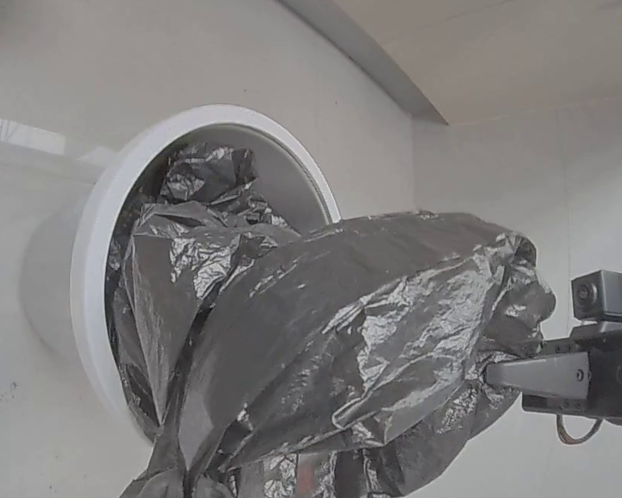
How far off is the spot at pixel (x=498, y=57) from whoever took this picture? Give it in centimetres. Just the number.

78.3

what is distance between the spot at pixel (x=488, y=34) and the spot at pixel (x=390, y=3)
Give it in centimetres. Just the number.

20.7

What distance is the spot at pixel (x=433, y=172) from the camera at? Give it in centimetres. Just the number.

112.4

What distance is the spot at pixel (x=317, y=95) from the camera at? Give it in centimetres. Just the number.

78.2

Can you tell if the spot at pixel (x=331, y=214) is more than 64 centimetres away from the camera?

nope

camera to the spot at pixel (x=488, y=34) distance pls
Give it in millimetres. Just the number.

717

